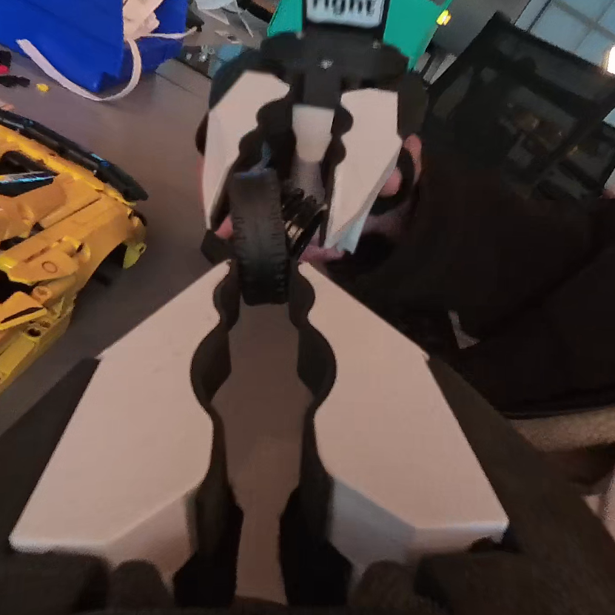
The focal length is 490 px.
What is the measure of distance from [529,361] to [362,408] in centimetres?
33.9

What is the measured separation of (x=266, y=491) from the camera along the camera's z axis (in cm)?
22.3

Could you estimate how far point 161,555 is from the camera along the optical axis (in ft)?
0.216

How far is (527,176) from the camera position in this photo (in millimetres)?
1153

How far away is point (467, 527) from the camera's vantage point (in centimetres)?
6.7

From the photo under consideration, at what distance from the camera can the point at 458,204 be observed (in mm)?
364

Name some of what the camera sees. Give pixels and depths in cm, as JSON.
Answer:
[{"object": "dark sleeve", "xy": [603, 264], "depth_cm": 36.5}]

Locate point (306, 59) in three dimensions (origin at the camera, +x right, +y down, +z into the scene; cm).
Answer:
(-0.1, -11.9, 23.6)

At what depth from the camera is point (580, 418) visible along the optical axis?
365 millimetres

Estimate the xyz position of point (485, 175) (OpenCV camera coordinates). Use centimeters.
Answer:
(13.5, -10.1, 38.8)

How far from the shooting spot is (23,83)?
16.28 inches

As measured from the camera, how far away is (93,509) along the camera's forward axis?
2.56 inches
